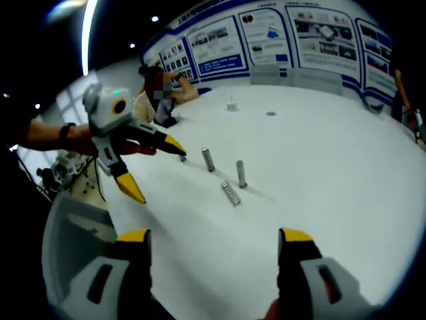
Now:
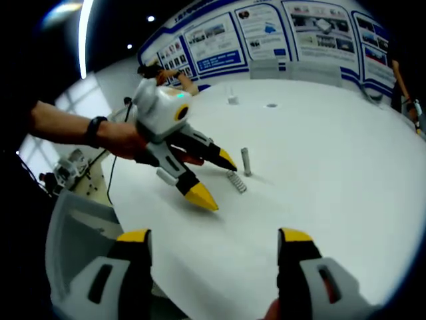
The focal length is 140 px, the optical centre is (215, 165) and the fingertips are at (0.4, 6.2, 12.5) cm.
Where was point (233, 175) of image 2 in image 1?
[228, 186]
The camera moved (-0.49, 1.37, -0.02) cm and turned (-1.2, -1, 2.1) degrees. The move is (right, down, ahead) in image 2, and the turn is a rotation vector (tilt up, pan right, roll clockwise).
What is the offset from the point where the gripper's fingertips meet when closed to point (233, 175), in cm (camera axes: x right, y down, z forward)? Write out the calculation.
Same point in image 1: (228, 186)
Lens distortion: small
Corrected for the turn = (228, 186) rotated by (1.2, 1, -2.1) degrees = (231, 183)
Shift in y = 183 - 175 = 8 px, too small to triangulate
Estimated depth ≈ 25.8 cm
Right of the camera = (x - centre x) × depth / focal length = (233 - 215) × 25.8 / 140 = 3.3 cm
Down from the camera = (y - centre y) × depth / focal length = (175 - 165) × 25.8 / 140 = 1.8 cm
Offset = (right, down, depth) - fingertips = (3.3, 1.8, 25.8) - (0.4, 6.2, 12.5) = (2.9, -4.4, 13.3) cm
Is that point where the fingertips would close? no
